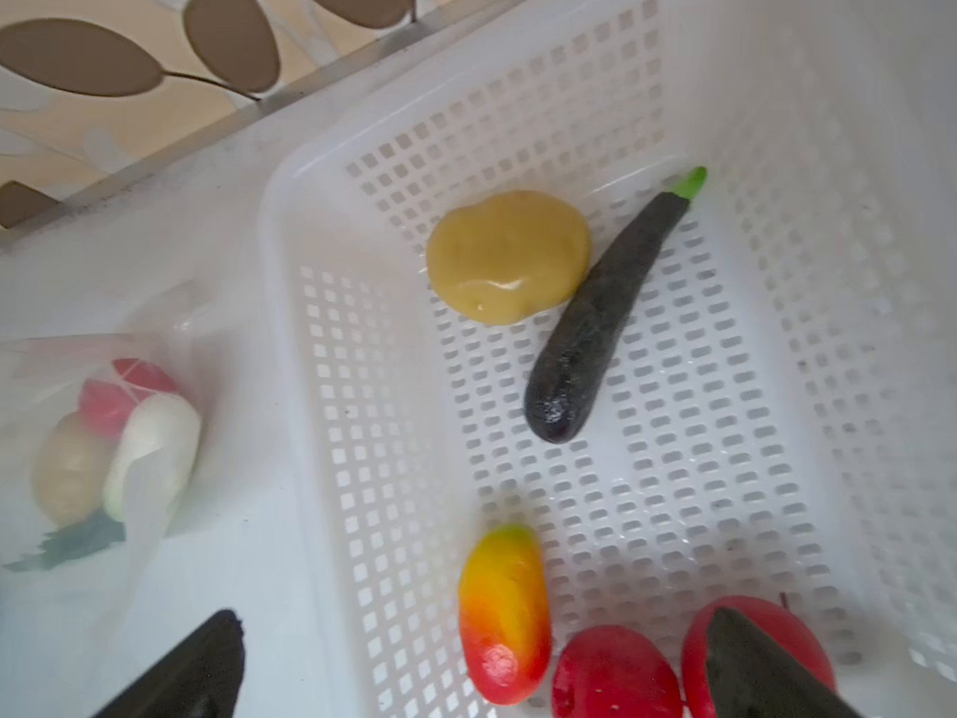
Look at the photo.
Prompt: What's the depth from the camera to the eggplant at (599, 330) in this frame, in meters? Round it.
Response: About 0.24 m.

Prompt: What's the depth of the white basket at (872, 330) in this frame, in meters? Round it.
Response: About 0.18 m.

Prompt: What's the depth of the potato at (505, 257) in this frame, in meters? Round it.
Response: About 0.25 m.

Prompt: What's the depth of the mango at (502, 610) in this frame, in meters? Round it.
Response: About 0.24 m.

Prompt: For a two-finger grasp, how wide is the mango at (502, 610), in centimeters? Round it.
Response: Just about 5 cm.

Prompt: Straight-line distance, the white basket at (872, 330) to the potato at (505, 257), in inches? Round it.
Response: Approximately 6 in.

